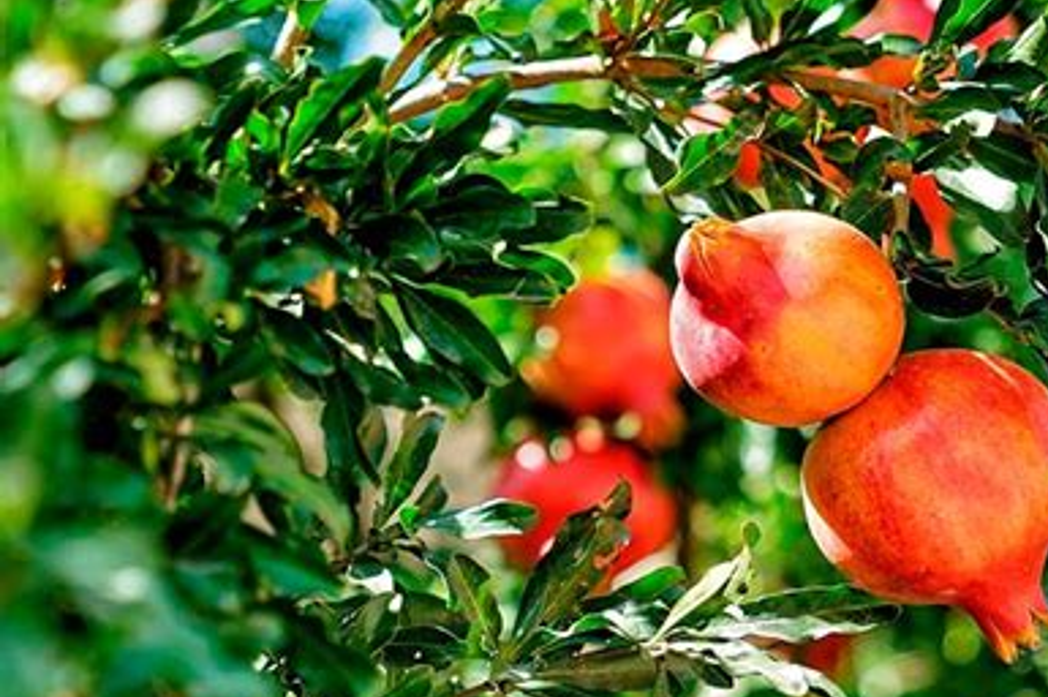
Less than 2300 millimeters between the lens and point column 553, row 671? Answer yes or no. yes
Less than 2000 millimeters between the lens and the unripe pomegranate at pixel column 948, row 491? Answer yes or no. yes
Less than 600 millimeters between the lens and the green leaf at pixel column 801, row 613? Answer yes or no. no
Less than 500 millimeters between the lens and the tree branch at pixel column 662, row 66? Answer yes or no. no
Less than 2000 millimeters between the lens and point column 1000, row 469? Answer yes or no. yes
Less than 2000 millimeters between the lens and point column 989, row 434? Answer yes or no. yes
